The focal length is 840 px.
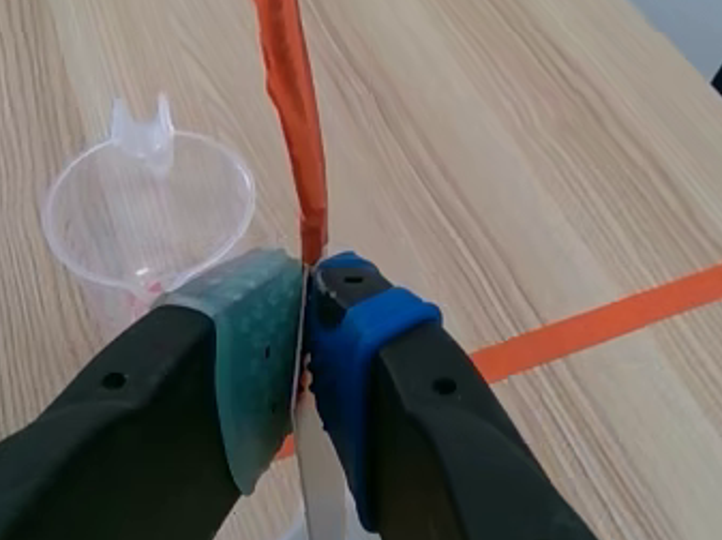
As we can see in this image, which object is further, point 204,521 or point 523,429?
point 523,429

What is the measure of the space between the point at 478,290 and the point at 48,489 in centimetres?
39.5

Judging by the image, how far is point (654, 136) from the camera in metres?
0.52

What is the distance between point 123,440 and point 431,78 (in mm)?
499

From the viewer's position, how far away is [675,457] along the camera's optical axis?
1.306 ft

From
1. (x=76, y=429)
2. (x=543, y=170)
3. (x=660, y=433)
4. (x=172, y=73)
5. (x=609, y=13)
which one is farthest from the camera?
(x=609, y=13)

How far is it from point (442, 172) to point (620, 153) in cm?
11.3

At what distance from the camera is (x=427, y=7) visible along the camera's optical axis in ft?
1.96

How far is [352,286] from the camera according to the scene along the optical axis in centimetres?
11.0

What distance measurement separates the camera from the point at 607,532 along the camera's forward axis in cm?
37.7

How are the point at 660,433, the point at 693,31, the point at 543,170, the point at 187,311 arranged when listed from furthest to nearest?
the point at 693,31 > the point at 543,170 > the point at 660,433 > the point at 187,311

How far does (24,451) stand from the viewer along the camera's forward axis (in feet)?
0.25

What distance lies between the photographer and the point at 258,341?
0.11 meters

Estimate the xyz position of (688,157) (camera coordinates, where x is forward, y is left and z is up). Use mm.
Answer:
(513, -203, 70)

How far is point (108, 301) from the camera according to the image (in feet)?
1.21

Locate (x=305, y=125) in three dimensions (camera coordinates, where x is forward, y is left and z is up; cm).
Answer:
(11.5, 0.8, 2.0)

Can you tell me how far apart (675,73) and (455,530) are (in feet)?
1.81

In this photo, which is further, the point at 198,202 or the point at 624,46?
the point at 624,46

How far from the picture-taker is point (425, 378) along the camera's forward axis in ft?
0.30

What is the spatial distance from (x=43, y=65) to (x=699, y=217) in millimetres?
429

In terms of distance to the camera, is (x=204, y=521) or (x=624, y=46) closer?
(x=204, y=521)

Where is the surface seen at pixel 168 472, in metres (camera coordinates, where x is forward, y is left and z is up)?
(0.091, 0.021, -0.022)

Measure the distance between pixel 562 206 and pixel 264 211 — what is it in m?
0.17
